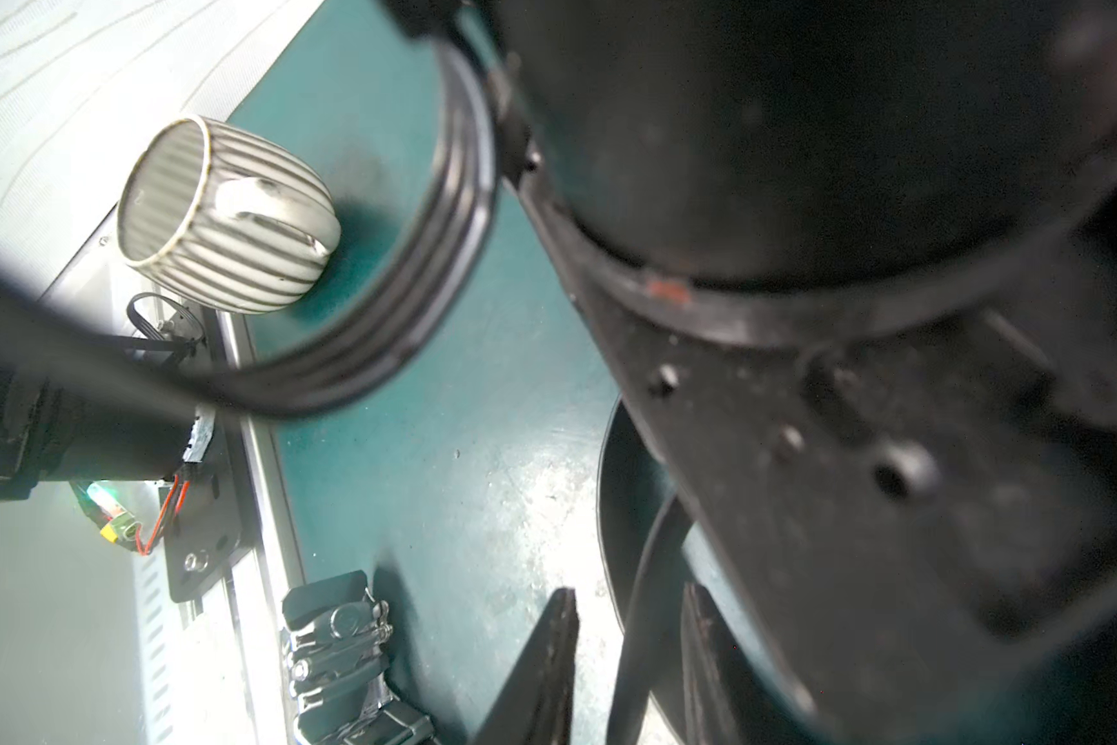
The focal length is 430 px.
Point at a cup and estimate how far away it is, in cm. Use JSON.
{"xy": [228, 209], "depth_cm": 23.2}
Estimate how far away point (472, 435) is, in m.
0.224
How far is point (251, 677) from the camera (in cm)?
24.0
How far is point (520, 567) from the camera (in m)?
0.199
